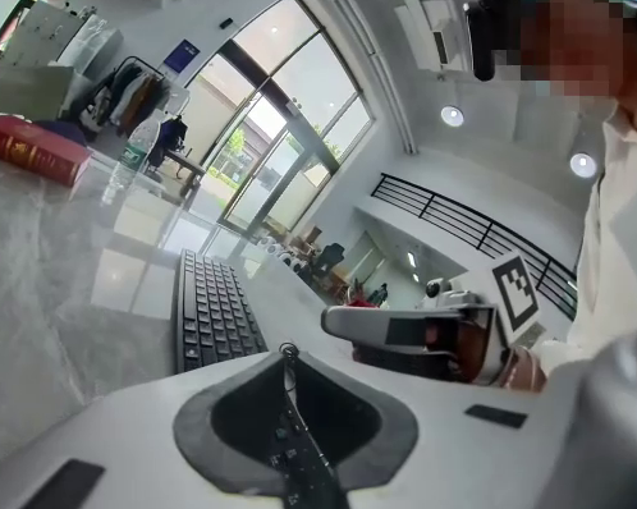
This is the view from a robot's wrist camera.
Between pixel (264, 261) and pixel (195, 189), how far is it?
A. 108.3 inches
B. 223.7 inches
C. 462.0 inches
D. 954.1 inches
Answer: A
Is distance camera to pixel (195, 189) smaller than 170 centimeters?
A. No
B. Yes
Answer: A
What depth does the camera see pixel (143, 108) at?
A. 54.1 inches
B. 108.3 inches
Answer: A
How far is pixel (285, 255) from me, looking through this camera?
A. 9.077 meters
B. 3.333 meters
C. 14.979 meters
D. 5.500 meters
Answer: B
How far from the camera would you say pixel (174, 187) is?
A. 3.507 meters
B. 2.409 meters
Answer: B
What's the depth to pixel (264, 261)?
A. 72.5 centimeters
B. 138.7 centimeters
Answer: A
